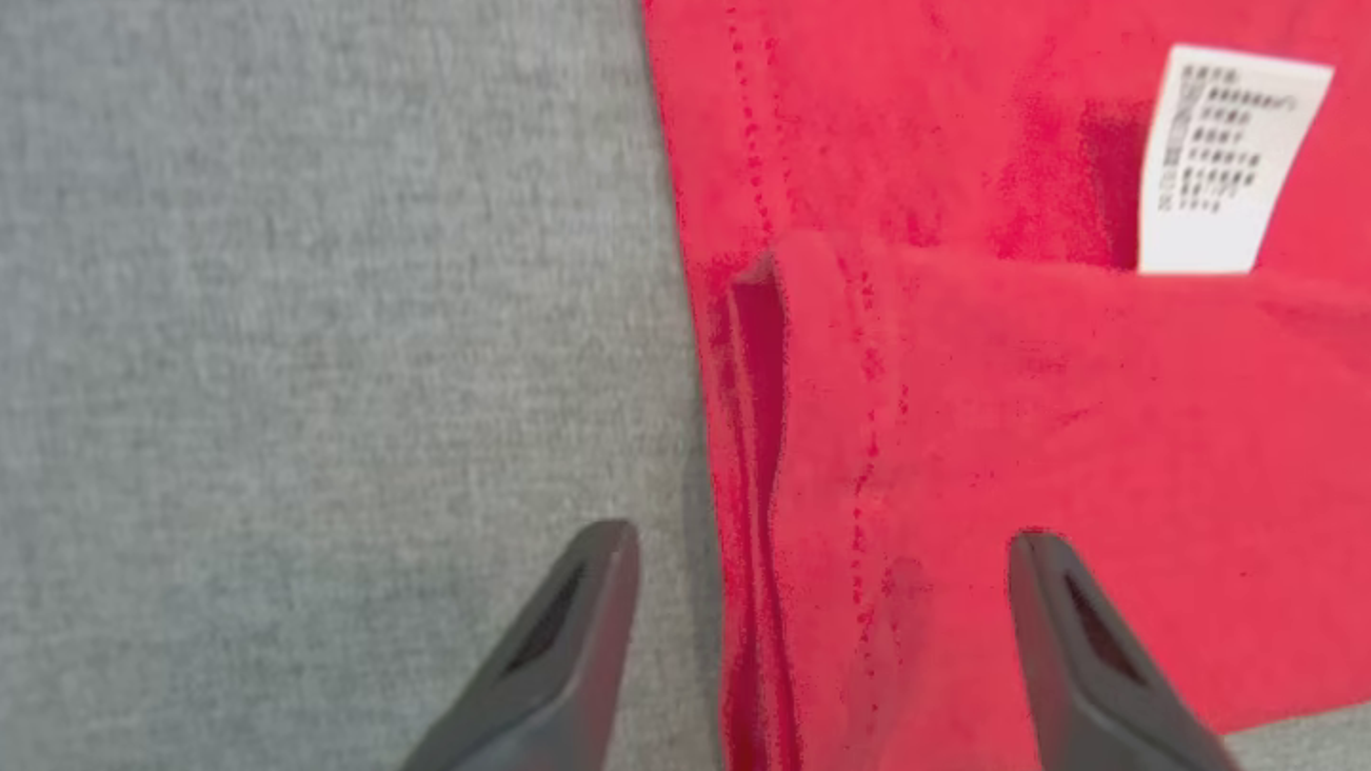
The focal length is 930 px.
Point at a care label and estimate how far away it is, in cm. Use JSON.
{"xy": [1232, 111], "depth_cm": 13.4}
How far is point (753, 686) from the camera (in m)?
0.134
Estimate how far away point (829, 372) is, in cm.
12.1
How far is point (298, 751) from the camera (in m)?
0.119
